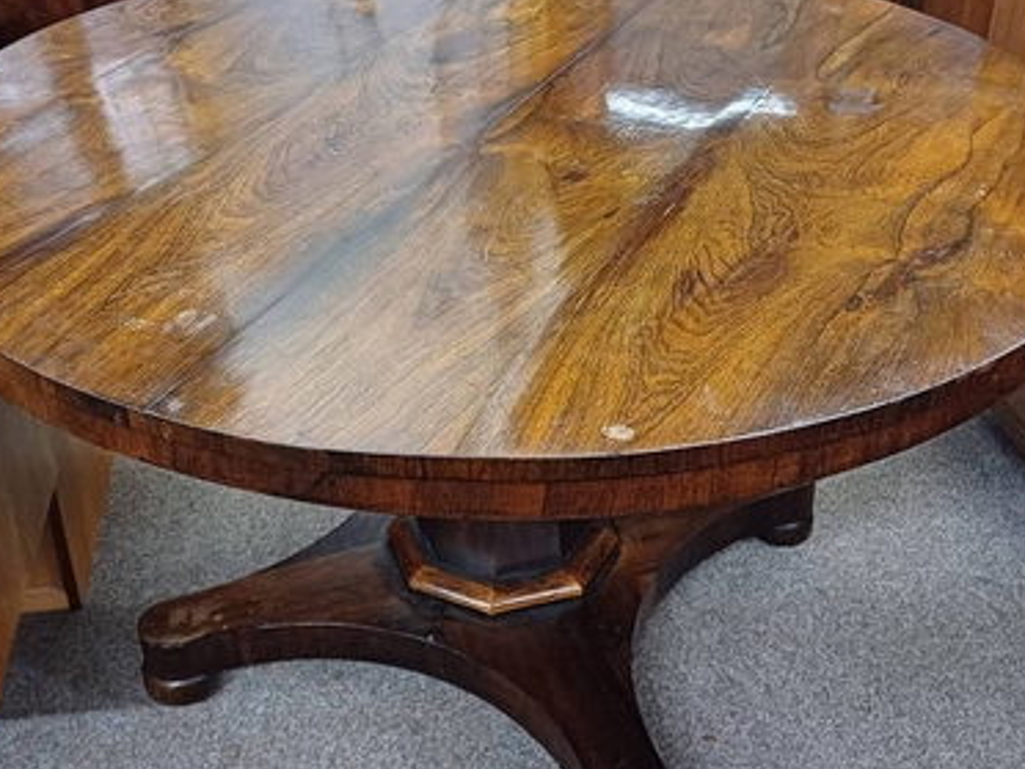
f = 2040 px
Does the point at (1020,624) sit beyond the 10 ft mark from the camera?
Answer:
No
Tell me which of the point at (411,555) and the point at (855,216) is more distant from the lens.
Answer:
The point at (411,555)
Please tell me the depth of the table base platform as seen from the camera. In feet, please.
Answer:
7.8 ft
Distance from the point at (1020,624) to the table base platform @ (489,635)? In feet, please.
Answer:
2.2 ft
